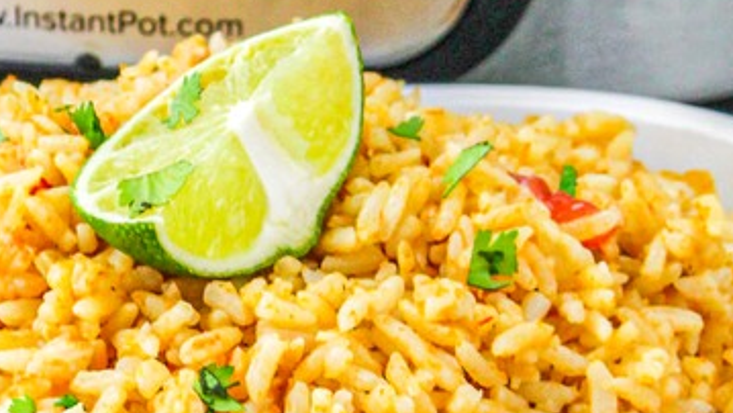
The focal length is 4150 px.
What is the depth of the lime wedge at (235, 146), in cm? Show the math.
Edges: (96, 234), (352, 28)
Real size ≈ 4.5 cm
Size in the image = √((352 − 96)² + (234 − 28)²) = 329 px
Distance from the camera = focal length × real size / size in the image = 4150 × 4.5 / 329 = 56.8 cm
